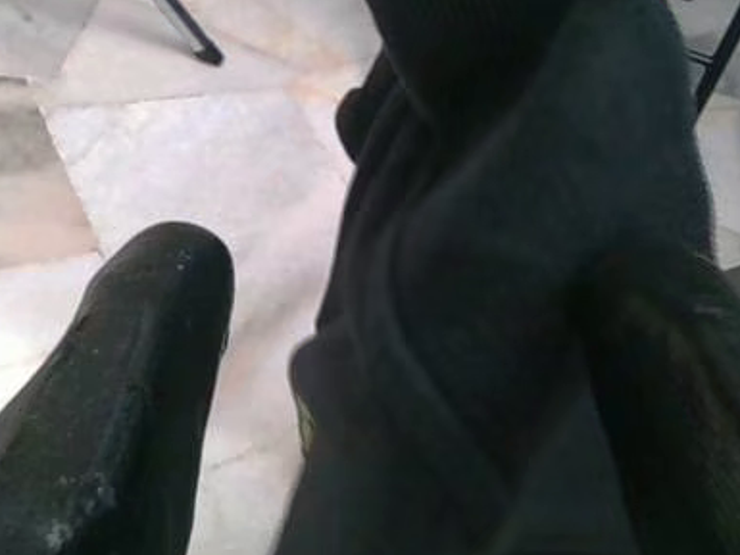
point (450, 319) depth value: 3.8 in
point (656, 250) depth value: 3.6 in
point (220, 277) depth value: 3.8 in
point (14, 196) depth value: 37.2 in
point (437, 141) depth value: 4.4 in
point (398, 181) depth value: 4.5 in
